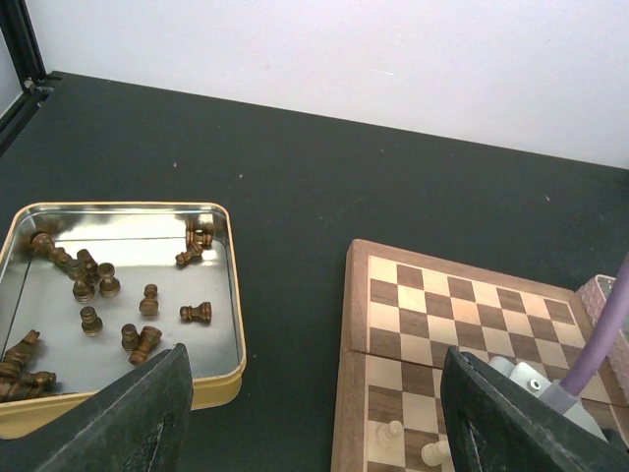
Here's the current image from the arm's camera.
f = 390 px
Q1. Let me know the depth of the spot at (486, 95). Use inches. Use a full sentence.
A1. The spot at (486, 95) is at a depth of 27.2 in.

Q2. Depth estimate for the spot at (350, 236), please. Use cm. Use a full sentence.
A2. The z-distance from the camera to the spot at (350, 236) is 48.0 cm.

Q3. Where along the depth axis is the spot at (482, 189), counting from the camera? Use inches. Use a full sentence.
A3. From the lens, the spot at (482, 189) is about 24.5 in away.

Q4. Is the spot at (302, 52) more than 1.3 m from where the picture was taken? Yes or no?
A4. no

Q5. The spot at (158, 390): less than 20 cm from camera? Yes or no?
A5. yes

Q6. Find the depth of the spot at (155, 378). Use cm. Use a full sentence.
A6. The distance between the lens and the spot at (155, 378) is 7.6 cm.

